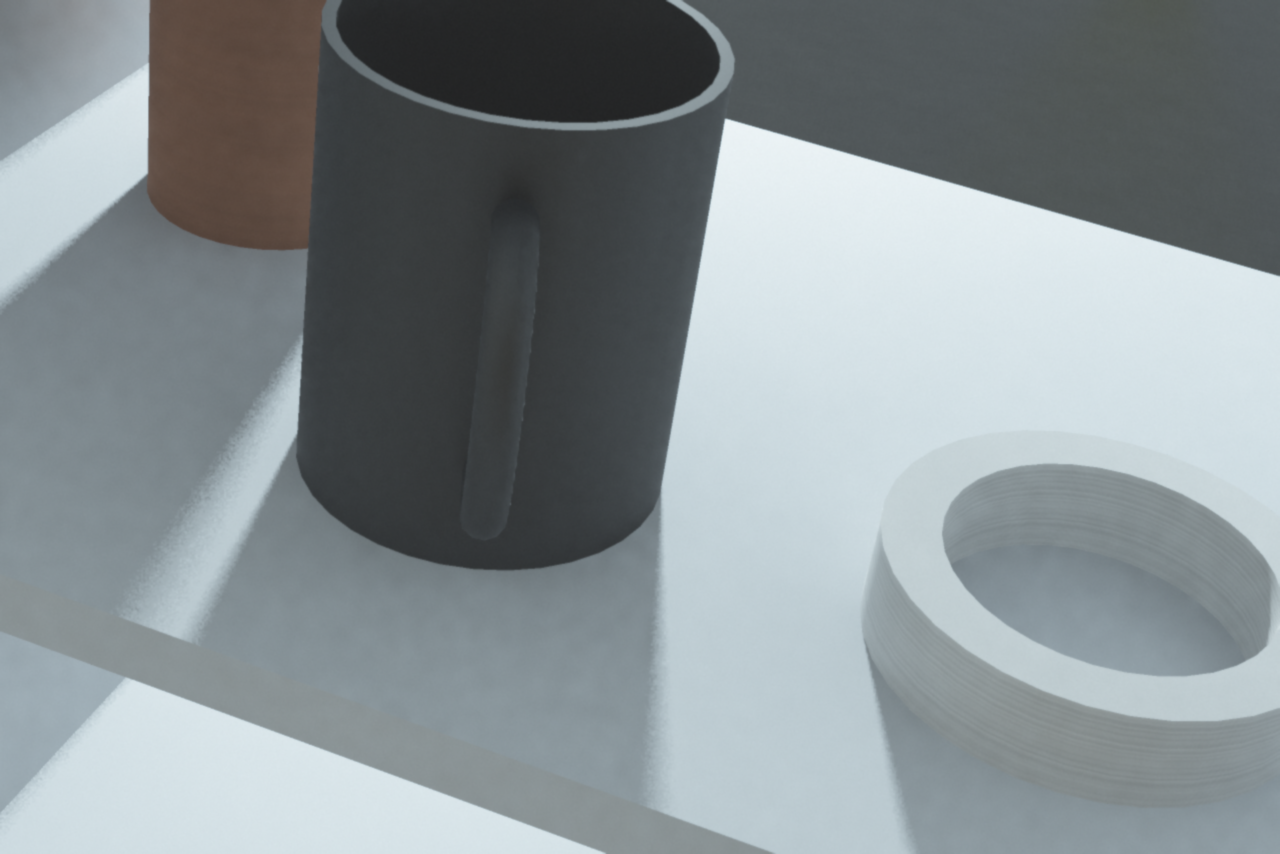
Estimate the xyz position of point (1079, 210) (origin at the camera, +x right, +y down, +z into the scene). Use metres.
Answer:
(0.542, -0.267, 2.691)

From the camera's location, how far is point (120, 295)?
562 mm

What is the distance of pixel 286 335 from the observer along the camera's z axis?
55.7cm

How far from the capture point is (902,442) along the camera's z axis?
555mm

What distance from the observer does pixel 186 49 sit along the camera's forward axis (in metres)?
0.56

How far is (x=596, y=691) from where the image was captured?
45.9 cm

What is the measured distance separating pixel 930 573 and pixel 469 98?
0.514 feet

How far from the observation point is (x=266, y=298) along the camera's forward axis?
57.1 cm

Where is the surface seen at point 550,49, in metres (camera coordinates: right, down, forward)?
(-0.021, -0.088, 0.509)

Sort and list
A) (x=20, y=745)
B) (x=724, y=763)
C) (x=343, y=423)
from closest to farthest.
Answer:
(x=724, y=763) → (x=343, y=423) → (x=20, y=745)

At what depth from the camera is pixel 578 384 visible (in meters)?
0.47

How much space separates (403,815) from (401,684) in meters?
0.32

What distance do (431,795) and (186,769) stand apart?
8.6cm

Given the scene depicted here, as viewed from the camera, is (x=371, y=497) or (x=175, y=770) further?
(x=175, y=770)

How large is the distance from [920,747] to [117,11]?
344 millimetres

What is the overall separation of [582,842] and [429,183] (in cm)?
13.7

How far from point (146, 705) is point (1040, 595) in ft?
1.30

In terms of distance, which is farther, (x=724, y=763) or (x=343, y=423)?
(x=343, y=423)

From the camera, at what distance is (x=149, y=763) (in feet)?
2.51

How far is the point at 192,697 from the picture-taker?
462 millimetres

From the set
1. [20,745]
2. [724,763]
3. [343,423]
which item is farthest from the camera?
[20,745]

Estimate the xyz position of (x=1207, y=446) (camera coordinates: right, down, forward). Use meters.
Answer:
(0.149, 0.005, 0.573)

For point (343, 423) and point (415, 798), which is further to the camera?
point (415, 798)
